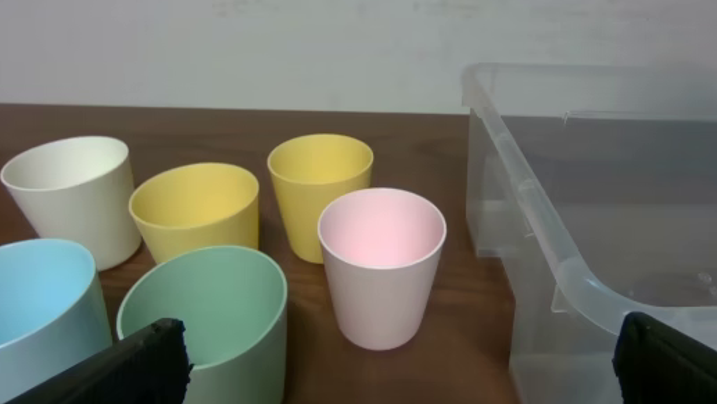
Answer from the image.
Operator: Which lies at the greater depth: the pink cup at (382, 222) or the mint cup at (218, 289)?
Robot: The pink cup
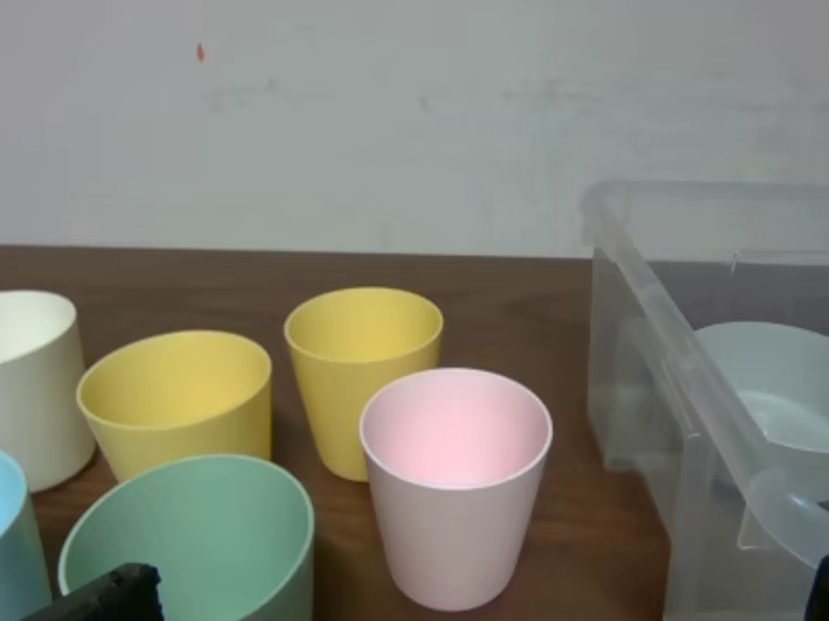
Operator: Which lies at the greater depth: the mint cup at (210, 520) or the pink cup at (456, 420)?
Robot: The pink cup
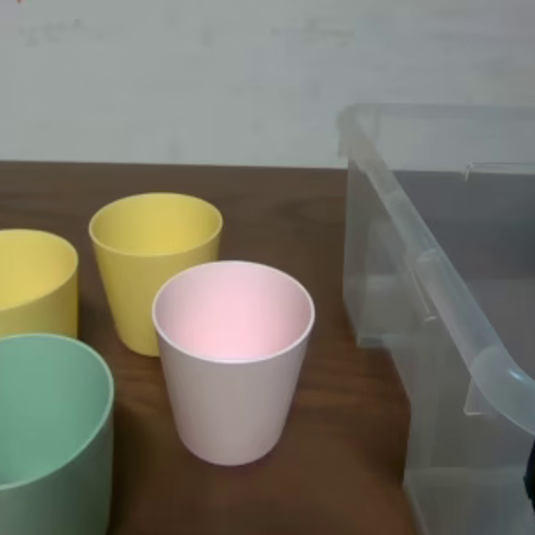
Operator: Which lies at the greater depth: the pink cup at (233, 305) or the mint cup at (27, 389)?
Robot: The pink cup
